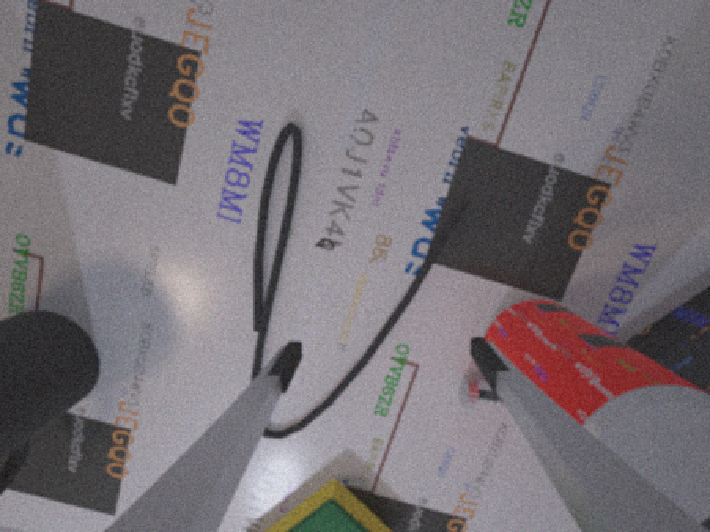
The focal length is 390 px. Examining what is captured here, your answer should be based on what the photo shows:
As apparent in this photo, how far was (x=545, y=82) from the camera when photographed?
227 mm

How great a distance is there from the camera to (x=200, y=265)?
0.256 meters

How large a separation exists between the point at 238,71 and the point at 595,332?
243mm

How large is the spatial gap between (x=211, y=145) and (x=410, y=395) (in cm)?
20.9

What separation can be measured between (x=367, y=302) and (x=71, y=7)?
0.797 feet

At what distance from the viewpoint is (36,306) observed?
0.266 metres

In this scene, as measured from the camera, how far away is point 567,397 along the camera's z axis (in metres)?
0.155

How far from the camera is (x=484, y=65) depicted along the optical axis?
0.227m

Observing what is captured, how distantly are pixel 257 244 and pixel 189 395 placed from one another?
123mm

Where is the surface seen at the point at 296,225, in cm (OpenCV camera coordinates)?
(-3.7, -2.5, 24.9)

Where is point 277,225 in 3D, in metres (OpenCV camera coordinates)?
(-0.049, -0.025, 0.249)

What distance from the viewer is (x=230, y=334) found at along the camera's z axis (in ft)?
0.868

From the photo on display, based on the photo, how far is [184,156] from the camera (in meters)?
0.243

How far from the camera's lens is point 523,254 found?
0.809ft
